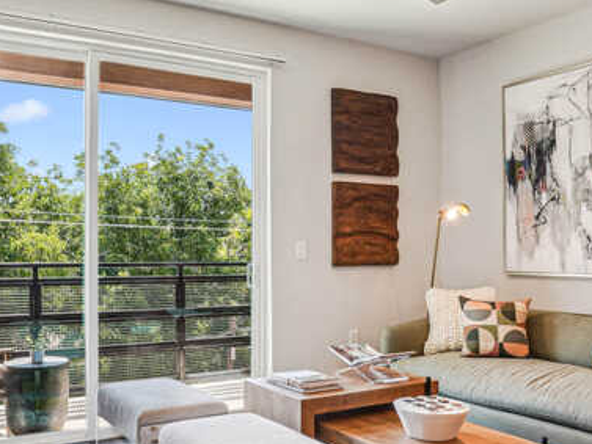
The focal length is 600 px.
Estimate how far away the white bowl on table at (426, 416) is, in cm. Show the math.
Edges: (394, 409), (469, 409)
Real size ≈ 29.5 cm
Size in pixels = 469 - 394 = 75 px
Depth = focal length × real size / size in pixels = 600 × 29.5 / 75 = 236.0 cm
